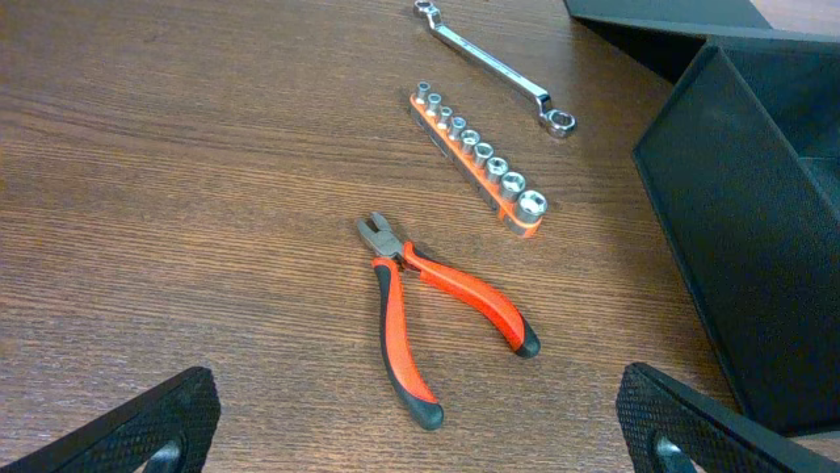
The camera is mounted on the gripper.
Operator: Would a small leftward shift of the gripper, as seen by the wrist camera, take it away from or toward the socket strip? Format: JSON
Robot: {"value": "away from"}
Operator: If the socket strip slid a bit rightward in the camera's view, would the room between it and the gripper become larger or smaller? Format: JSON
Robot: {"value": "larger"}
